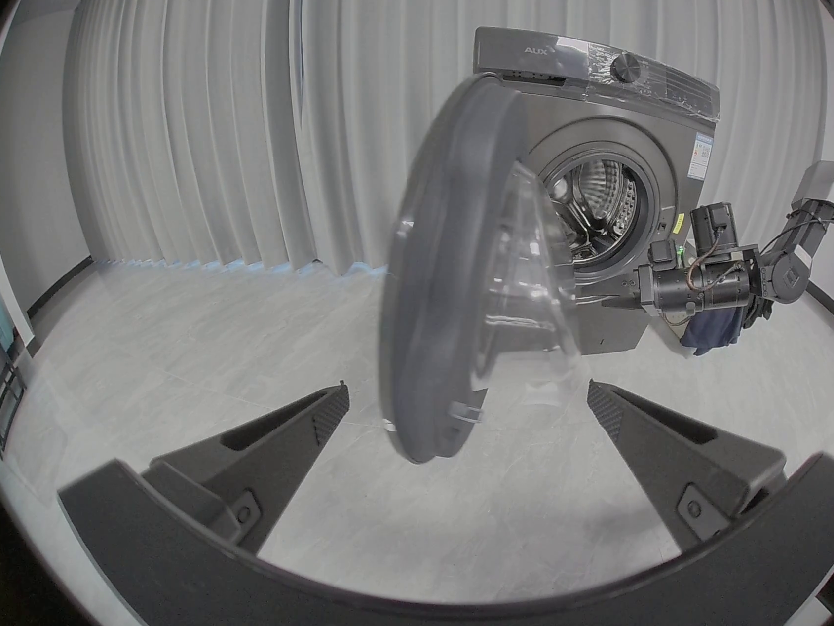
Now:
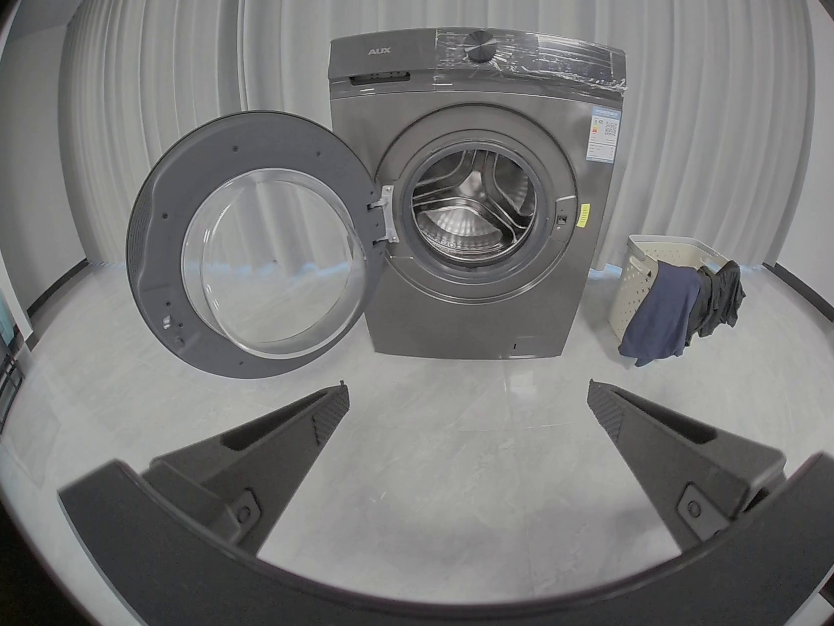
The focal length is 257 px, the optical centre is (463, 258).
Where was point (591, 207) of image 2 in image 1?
[684, 216]
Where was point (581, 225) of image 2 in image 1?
[675, 232]
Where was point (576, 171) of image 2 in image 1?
[678, 185]
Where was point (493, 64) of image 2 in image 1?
[635, 86]
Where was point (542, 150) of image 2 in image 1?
[657, 165]
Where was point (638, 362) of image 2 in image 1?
[697, 351]
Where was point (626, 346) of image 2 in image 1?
[689, 337]
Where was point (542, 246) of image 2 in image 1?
[644, 249]
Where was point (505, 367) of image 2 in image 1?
[589, 362]
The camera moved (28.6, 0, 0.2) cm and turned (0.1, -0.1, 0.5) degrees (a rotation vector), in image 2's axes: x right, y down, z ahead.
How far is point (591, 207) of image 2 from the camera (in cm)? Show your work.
Same point in image 1: (684, 216)
Lens distortion: too large to triangulate
Depth ≈ 52.8 cm
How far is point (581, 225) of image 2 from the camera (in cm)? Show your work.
Same point in image 1: (675, 232)
Lens distortion: too large to triangulate
Depth ≈ 54.8 cm
